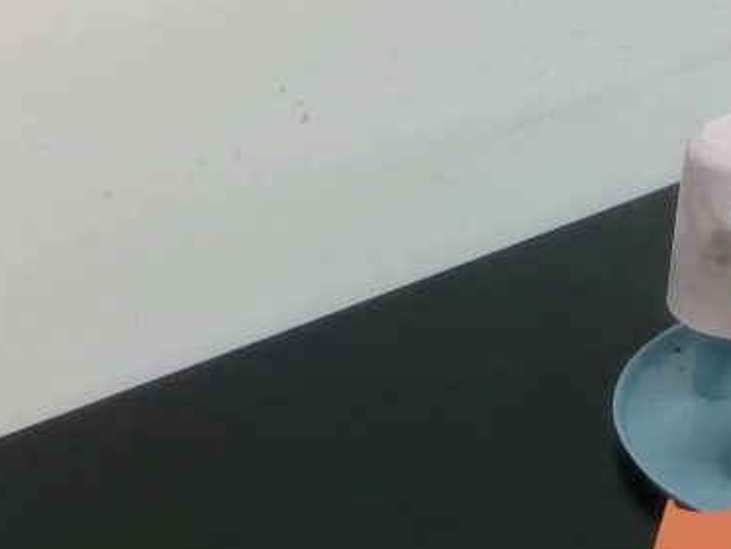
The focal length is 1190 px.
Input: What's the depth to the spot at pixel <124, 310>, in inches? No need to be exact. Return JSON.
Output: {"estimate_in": 24}
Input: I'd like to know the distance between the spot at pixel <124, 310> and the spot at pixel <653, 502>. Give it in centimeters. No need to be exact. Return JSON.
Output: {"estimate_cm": 28}
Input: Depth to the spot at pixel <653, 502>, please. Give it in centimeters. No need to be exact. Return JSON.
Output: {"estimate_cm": 51}
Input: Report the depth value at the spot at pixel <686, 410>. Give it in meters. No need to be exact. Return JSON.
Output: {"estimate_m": 0.55}
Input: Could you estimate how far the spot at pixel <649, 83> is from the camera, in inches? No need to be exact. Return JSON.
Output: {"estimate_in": 28}
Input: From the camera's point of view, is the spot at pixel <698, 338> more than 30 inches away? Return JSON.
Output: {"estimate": false}
